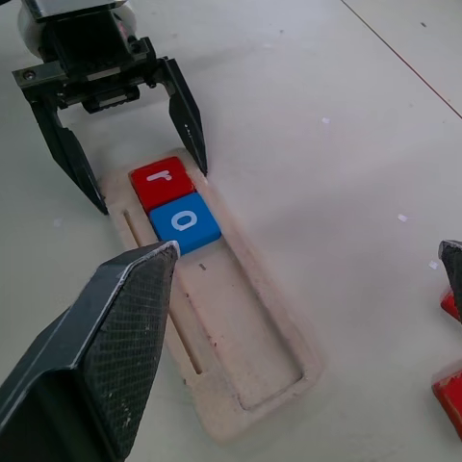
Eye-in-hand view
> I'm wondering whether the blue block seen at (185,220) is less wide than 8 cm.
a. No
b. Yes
b.
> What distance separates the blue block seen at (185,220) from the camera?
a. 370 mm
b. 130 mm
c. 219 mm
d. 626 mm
c.
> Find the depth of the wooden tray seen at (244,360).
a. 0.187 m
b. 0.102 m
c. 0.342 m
a.
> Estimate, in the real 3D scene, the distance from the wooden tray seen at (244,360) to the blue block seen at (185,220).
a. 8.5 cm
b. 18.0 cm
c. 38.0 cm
a.
